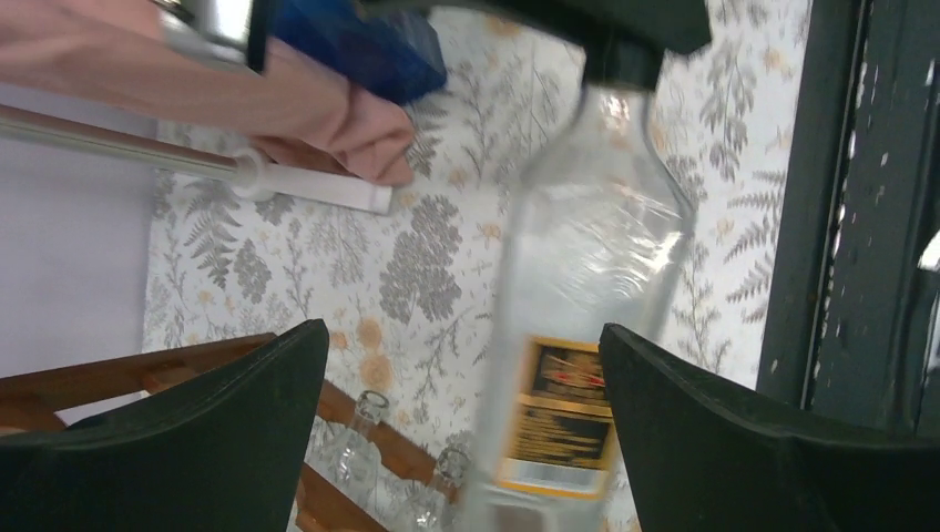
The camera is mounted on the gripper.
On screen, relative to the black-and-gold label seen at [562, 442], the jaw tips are higher.
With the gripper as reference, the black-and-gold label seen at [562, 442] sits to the right.
